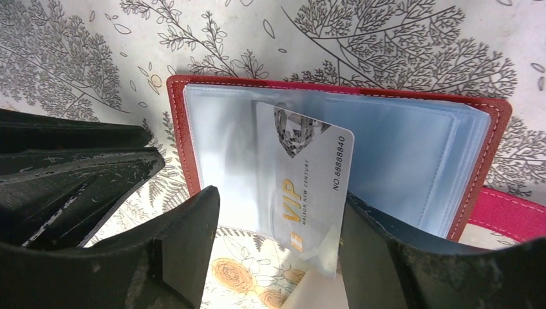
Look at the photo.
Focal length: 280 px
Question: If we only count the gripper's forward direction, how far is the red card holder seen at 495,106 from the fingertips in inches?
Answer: Around 0.2 inches forward.

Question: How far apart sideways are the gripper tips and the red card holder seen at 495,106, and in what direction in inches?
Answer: Looks like 3.5 inches to the right.

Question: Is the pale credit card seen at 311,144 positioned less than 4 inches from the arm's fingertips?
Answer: Yes

